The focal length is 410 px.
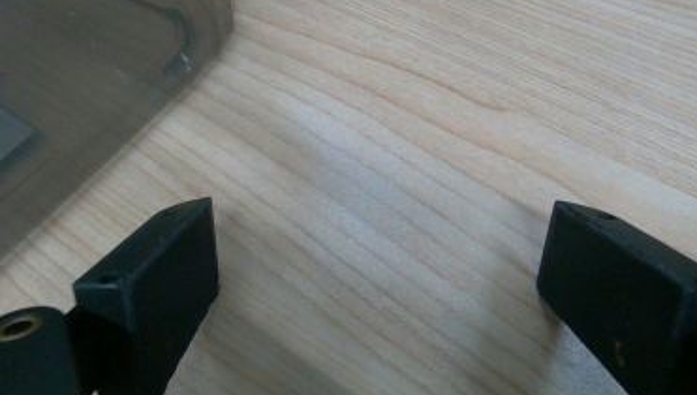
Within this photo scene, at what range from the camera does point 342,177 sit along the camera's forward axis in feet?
0.378

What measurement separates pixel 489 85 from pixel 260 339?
10.3 cm

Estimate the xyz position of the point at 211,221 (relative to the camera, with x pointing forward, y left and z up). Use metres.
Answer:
(0.086, 0.029, -0.005)

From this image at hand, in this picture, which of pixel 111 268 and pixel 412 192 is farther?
pixel 412 192

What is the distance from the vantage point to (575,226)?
7.9 centimetres

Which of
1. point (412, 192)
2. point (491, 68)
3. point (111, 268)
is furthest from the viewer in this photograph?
point (491, 68)

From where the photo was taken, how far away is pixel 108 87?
12.9 centimetres

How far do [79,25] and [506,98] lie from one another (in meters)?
0.148

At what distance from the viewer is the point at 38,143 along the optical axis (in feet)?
0.386

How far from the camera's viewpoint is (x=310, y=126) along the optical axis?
0.405ft

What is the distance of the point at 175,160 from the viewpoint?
0.117 meters

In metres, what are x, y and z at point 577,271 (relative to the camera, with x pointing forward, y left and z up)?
(0.079, -0.044, -0.014)

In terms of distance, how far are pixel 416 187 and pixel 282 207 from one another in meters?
0.037

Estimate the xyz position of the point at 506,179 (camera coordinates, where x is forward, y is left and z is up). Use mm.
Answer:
(116, -44, 5)

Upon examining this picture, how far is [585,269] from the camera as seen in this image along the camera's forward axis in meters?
0.077

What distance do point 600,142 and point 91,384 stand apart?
138 millimetres

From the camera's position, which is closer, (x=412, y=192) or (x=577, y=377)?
(x=577, y=377)

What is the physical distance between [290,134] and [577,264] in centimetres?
8.1

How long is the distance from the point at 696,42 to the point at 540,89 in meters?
0.063

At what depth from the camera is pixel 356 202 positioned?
11.2 cm

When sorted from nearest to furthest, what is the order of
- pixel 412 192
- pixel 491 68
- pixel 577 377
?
1. pixel 577 377
2. pixel 412 192
3. pixel 491 68

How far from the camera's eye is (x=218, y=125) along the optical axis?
0.404 feet
